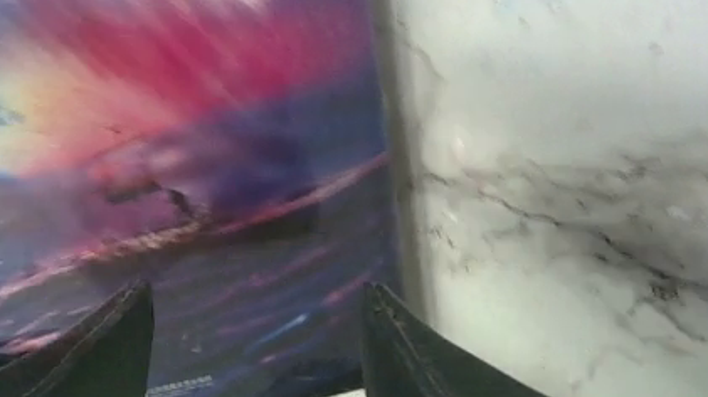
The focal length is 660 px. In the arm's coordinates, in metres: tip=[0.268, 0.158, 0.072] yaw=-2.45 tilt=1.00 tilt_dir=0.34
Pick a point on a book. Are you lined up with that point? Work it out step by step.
Book: at (58, 63)
Spot straight below the gripper: (447, 209)
Error right in the image ≈ -0.050 m
Error up in the image ≈ 0.044 m
Image right, in the arm's axes = (cos(yaw), sin(yaw)) = (cos(-2.45), sin(-2.45)) = (-0.770, -0.638)
Image up, in the arm's axes = (-sin(yaw), cos(yaw)) = (0.638, -0.770)
Move = error right * image right + error up * image up = -0.050 * (-0.770, -0.638) + 0.044 * (0.638, -0.770) = (0.067, -0.002) m
New position = tip + move = (0.268, 0.158) + (0.067, -0.002) = (0.335, 0.156) m
Length of the move = sqrt(0.067^2 + (-0.002)^2) = 0.067 m
Lined up (within 0.02 m)? 0.067 >= 0.02, so no
